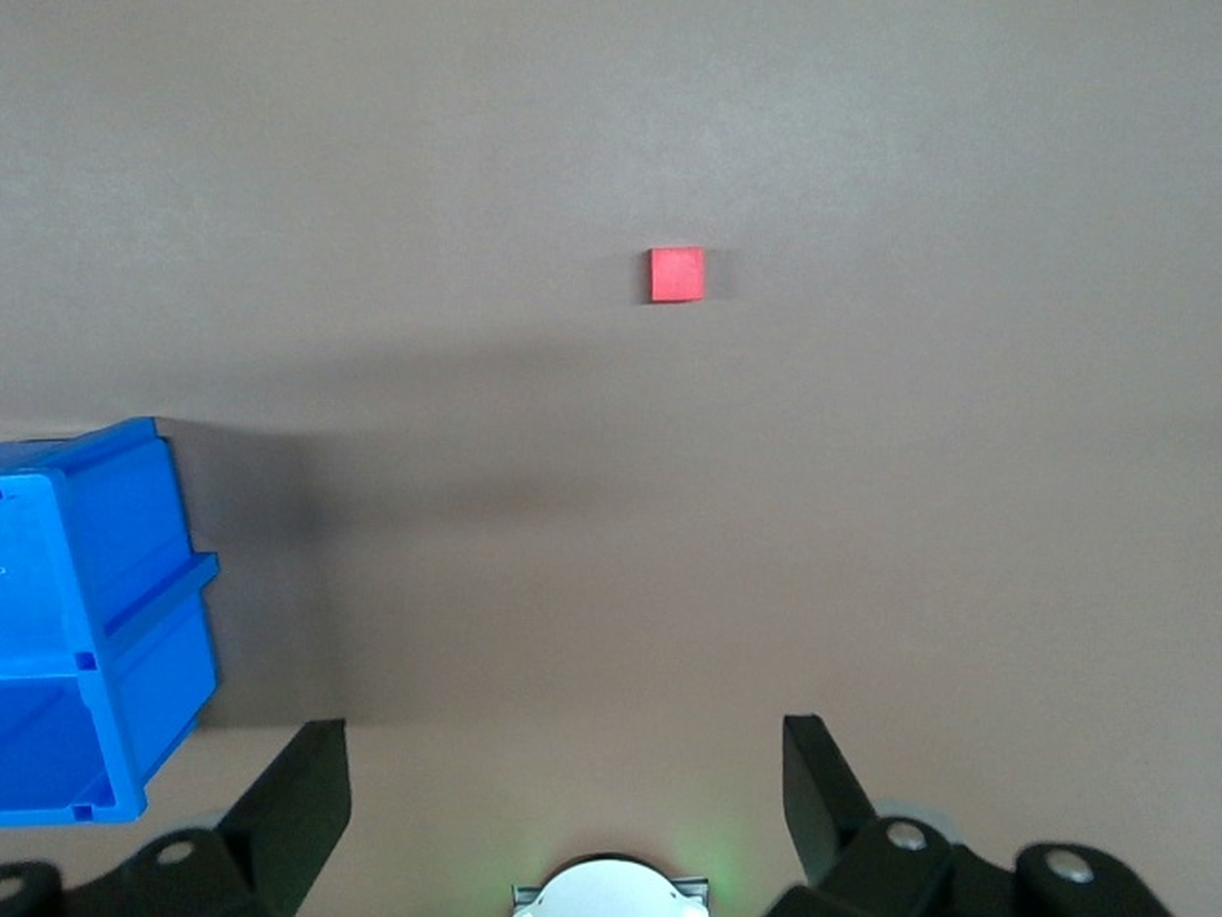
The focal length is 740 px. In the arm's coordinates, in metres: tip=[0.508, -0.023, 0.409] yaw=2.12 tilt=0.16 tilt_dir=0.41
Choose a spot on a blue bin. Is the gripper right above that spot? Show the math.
Blue bin: at (107, 667)
Spot straight below the gripper: (608, 389)
Error right in the picture ~ -0.318 m
Error up in the picture ~ -0.151 m
Picture right, in the arm's axes = (cos(yaw), sin(yaw)) = (cos(2.12), sin(2.12)) = (-0.522, 0.853)
Picture up, in the arm's axes = (-sin(yaw), cos(yaw)) = (-0.853, -0.522)
Move = error right * picture right + error up * picture up = -0.318 * (-0.522, 0.853) + (-0.151) * (-0.853, -0.522) = (0.295, -0.192) m
Target = tip + move = (0.508, -0.023) + (0.295, -0.192) = (0.803, -0.215) m
Length of the move = sqrt(0.295**2 + (-0.192)**2) = 0.352 m
Lined up (within 0.02 m)? 0.352 >= 0.02, so no
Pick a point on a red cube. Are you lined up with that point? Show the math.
Red cube: at (676, 268)
Spot straight below the gripper: (608, 389)
Error right in the picture ~ 0.049 m
Error up in the picture ~ 0.090 m
Picture right, in the arm's axes = (cos(yaw), sin(yaw)) = (cos(2.12), sin(2.12)) = (-0.522, 0.853)
Picture up, in the arm's axes = (-sin(yaw), cos(yaw)) = (-0.853, -0.522)
Move = error right * picture right + error up * picture up = 0.049 * (-0.522, 0.853) + 0.090 * (-0.853, -0.522) = (-0.102, -0.005) m
Target = tip + move = (0.508, -0.023) + (-0.102, -0.005) = (0.406, -0.028) m
Length of the move = sqrt((-0.102)**2 + (-0.005)**2) = 0.102 m
Lined up (within 0.02 m)? 0.102 >= 0.02, so no
